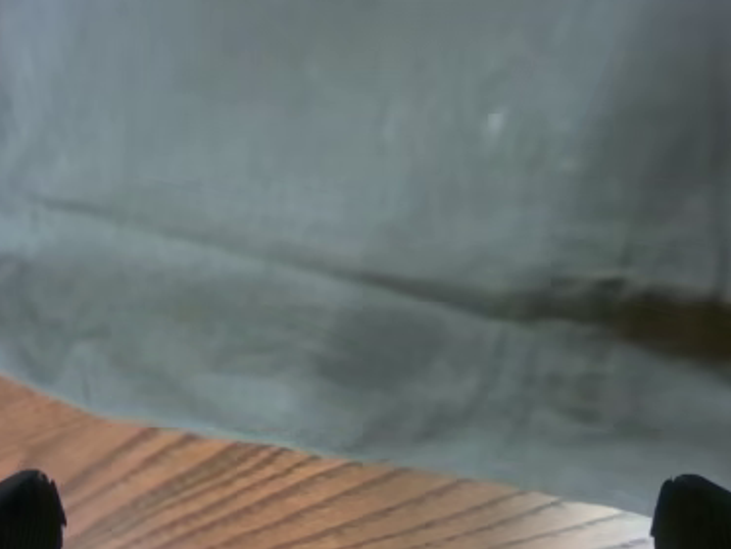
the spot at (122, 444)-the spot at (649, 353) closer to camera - the spot at (649, 353)
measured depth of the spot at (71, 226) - 22.6 centimeters
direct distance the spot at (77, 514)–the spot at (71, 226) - 12.9 centimeters
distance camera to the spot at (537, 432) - 16.8 centimeters
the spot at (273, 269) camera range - 20.0 centimeters
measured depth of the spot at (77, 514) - 26.9 centimeters
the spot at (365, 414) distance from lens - 18.2 centimeters
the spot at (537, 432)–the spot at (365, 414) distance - 4.8 centimeters
